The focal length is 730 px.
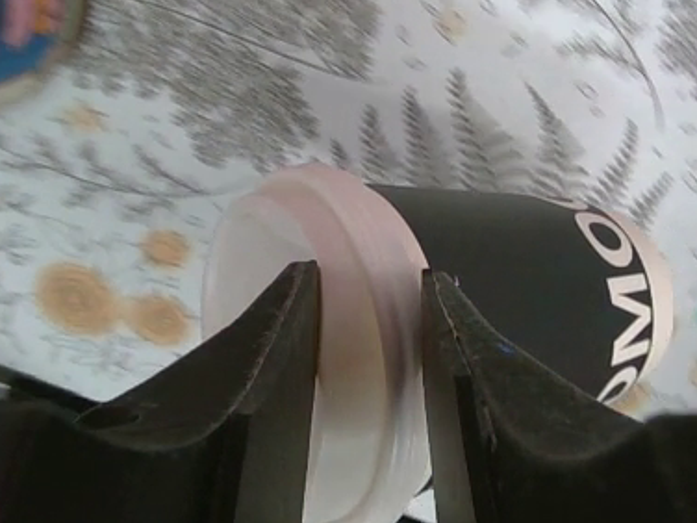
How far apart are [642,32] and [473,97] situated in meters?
0.067

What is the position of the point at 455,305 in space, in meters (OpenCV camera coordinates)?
(0.017, 0.007, 0.119)

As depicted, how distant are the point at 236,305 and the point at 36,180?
0.629ft

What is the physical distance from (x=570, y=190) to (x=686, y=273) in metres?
0.065

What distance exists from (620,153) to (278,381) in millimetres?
235

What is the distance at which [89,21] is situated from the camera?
0.286 metres

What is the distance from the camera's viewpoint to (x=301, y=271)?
14.0 cm

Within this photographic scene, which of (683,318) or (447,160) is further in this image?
(683,318)

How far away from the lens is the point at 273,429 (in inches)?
3.31

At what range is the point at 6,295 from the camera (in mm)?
356

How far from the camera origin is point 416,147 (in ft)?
0.968

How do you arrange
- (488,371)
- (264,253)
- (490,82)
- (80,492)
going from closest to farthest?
(80,492) < (488,371) < (264,253) < (490,82)

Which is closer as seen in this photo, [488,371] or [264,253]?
[488,371]

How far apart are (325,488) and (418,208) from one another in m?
0.066

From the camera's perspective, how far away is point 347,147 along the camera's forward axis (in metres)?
0.299

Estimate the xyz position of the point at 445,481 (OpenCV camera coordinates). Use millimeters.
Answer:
(13, 29, 97)

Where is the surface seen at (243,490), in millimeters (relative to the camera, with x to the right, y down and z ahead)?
(-9, 20, 67)

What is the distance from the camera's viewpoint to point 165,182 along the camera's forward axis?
12.47 inches

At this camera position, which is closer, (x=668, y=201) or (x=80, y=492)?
(x=80, y=492)

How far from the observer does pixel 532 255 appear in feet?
0.596

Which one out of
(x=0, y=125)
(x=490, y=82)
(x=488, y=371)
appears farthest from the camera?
(x=0, y=125)

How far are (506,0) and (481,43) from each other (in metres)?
0.018

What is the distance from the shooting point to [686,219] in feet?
0.968
